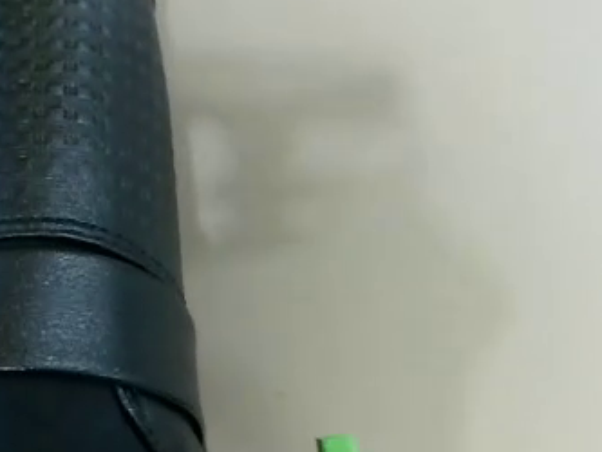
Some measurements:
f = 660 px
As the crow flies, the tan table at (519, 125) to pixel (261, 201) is 88 mm.
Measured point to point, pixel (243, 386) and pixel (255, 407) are 9 mm apart.
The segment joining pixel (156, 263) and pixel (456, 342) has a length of 123 mm.
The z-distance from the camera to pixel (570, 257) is 217 mm.
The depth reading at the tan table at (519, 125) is 207 mm.
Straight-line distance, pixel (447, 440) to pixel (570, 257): 77 mm.
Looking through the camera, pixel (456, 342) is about 213 mm away.
